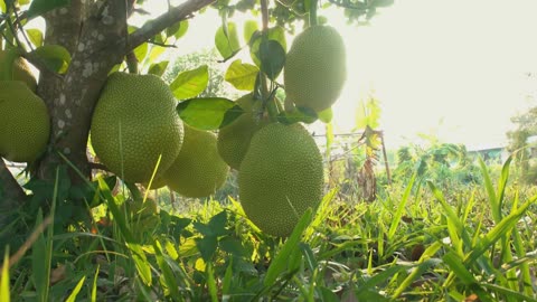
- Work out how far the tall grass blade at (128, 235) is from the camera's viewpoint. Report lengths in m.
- 1.774 metres
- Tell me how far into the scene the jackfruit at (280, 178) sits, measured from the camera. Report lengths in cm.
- 228.7 centimetres
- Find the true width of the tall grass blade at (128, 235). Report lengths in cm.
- 1.8 centimetres
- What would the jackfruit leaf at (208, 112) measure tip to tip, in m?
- 0.195 metres
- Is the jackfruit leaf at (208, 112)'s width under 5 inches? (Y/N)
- Y
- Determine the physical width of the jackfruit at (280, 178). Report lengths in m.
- 0.242 metres
